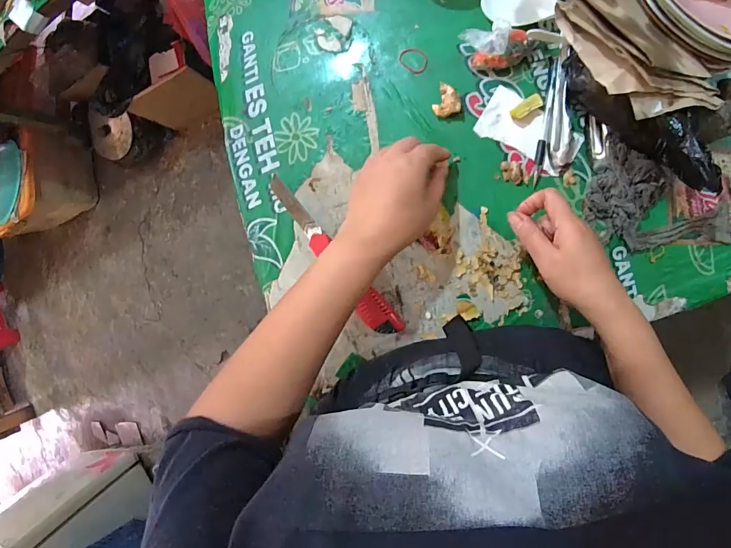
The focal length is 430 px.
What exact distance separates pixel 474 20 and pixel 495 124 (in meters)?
0.14

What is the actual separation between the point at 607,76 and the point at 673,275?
26.7cm

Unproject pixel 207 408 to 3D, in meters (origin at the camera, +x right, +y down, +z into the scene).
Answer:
(-0.145, 0.120, 0.357)

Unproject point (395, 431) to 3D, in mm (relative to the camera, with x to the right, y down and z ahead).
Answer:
(16, 94, 244)

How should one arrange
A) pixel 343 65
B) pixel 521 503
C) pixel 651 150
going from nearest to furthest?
1. pixel 521 503
2. pixel 651 150
3. pixel 343 65

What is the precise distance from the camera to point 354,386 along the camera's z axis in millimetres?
423

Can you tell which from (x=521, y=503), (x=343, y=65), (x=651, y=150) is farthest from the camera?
(x=343, y=65)

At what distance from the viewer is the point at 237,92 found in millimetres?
517

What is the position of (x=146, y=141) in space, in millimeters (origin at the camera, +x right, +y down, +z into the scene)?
(-796, -465, 1351)

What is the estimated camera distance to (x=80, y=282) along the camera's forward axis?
5.175ft

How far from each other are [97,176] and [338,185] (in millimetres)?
1435

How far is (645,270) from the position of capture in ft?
1.43

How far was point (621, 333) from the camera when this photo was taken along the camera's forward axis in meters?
0.34

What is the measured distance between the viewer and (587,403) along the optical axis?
0.760ft

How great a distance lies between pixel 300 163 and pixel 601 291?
0.37 metres

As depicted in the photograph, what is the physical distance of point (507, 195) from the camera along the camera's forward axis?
1.533 feet

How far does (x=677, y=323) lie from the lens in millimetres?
1216

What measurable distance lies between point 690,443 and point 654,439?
184mm

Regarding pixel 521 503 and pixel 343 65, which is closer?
pixel 521 503

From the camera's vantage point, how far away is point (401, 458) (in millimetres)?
225

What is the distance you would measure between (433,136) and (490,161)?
73mm

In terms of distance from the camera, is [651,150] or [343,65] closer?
[651,150]
